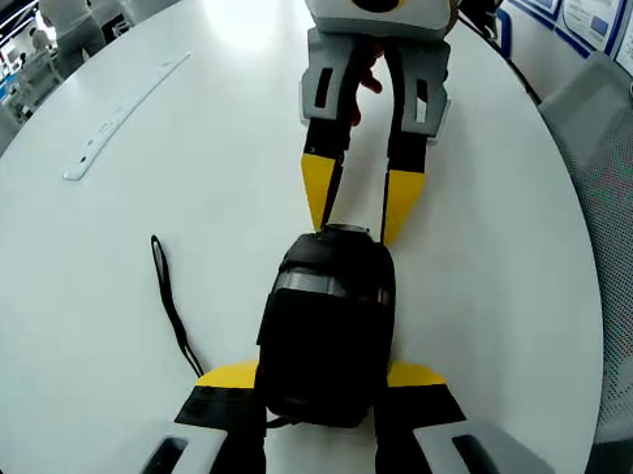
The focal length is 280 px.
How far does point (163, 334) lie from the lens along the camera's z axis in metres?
0.166

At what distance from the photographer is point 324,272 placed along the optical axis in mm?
85

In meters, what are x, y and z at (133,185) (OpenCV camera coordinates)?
(-0.188, -0.050, 0.234)

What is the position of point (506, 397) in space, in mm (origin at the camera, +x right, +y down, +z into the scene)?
(124, 111, 129)

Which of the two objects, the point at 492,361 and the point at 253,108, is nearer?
the point at 492,361

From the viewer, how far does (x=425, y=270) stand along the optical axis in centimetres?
17.9

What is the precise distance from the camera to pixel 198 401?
0.244 ft

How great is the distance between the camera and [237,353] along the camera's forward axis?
0.160 meters

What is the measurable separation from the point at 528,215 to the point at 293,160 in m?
0.217

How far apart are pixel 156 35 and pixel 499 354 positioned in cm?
91.2

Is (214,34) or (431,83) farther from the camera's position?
(214,34)

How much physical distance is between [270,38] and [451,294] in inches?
18.30

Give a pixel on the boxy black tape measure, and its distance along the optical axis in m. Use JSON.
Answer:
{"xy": [326, 326], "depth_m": 0.079}

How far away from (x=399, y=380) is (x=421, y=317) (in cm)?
8.8

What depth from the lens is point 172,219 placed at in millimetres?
210

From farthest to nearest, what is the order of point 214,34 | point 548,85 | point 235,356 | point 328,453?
point 548,85
point 214,34
point 235,356
point 328,453

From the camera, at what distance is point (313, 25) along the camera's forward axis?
400 millimetres

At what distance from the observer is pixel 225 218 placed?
207 mm
